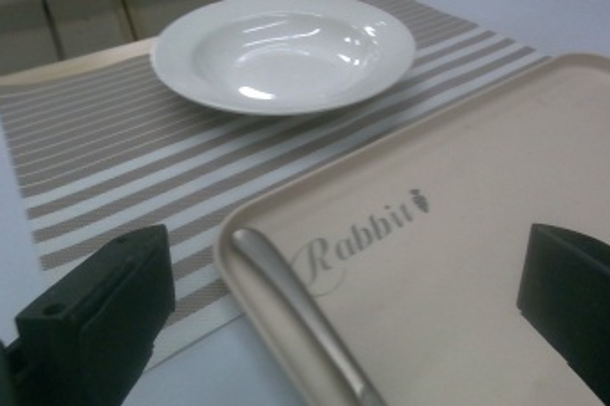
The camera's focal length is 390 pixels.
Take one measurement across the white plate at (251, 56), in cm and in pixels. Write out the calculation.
Physical size ≈ 20.0 cm
Edge pixels: (152, 57), (412, 57)
Size in pixels = 412 - 152 = 260 px
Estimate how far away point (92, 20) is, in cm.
118.2
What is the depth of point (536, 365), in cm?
17.4
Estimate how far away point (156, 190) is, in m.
0.250
